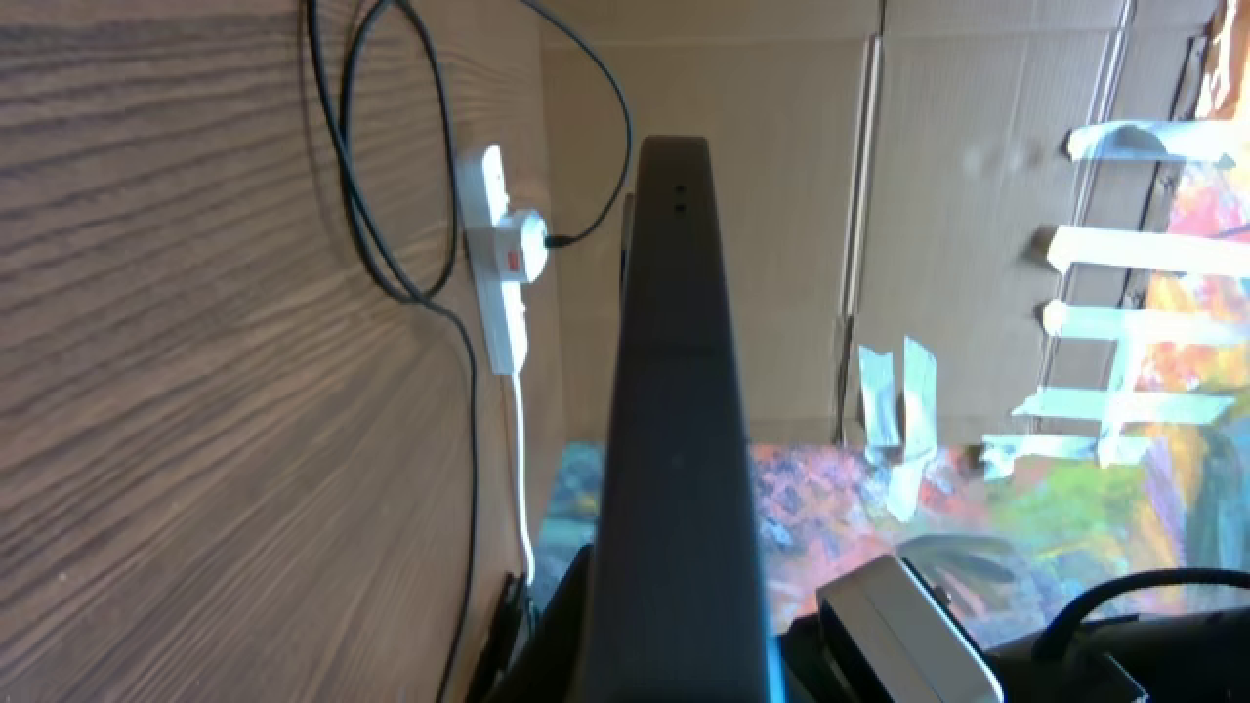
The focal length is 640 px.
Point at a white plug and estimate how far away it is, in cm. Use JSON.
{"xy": [504, 233], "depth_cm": 51.4}
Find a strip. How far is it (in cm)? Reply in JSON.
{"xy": [1083, 245], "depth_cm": 93.1}
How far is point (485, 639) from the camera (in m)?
0.569
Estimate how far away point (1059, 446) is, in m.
1.071
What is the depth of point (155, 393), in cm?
20.3
